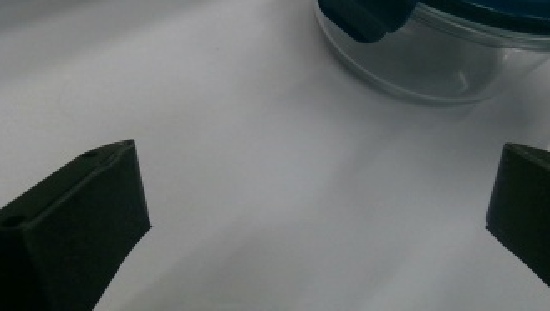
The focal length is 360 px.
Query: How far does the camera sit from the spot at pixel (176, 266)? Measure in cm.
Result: 12.9 cm
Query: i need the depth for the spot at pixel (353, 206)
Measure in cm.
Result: 15.1 cm
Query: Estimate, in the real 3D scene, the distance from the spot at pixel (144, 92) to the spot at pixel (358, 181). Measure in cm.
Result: 10.4 cm
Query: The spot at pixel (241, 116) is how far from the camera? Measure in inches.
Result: 6.6 in
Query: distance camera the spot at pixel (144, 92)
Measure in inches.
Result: 6.6 in
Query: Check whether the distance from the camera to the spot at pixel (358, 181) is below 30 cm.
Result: Yes
